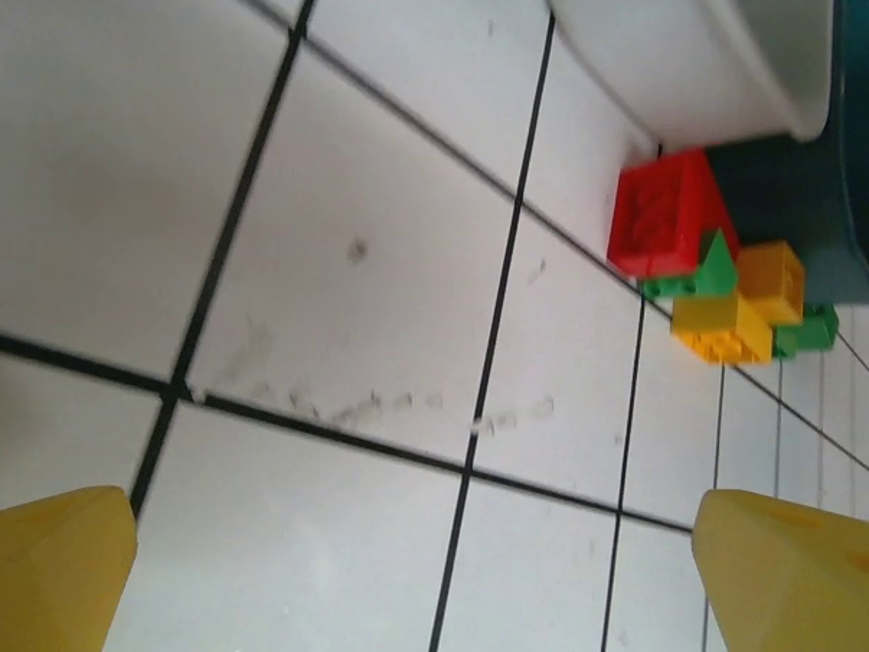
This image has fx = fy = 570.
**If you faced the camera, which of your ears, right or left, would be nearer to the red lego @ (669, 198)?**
left

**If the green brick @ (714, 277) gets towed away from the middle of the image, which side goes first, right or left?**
right

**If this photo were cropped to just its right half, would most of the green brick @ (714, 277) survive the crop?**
yes

